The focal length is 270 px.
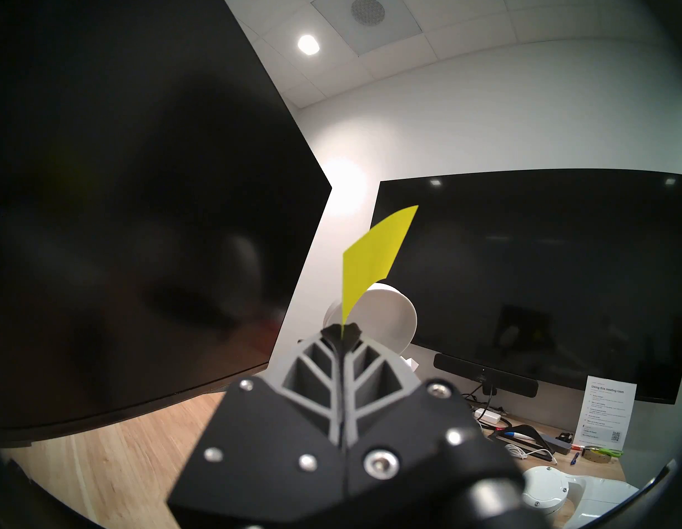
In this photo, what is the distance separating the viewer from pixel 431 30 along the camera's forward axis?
1.650 metres

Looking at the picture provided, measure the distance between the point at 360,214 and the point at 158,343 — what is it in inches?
73.86

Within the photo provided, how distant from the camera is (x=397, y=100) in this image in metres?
2.046

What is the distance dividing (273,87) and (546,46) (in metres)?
2.179

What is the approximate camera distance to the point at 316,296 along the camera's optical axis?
2.121 meters

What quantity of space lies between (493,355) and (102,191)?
54.02 inches

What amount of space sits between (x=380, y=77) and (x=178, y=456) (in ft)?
9.164

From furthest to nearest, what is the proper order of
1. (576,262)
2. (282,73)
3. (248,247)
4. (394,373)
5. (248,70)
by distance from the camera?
(282,73) > (576,262) > (248,247) > (248,70) > (394,373)

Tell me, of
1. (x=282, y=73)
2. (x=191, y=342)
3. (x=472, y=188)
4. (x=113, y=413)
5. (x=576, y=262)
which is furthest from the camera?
(x=282, y=73)

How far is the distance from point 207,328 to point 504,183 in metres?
1.448

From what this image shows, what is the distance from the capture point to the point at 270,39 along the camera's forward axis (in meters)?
2.052

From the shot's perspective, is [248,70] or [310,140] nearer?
[248,70]

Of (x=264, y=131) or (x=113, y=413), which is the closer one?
(x=113, y=413)

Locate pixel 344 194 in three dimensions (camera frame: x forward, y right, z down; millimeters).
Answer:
(2165, 31, -570)

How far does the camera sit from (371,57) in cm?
204.4

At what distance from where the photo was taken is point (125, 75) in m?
0.130

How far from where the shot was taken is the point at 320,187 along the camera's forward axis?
43.5 centimetres

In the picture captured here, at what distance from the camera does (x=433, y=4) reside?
56.65 inches

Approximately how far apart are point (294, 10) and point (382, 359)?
2.563 metres

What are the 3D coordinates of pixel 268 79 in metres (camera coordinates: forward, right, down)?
(0.252, -0.074, -0.187)

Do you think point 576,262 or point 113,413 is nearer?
point 113,413

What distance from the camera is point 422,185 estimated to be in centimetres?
156.5

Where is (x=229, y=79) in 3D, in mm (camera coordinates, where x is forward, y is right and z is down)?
(209, -96, -158)
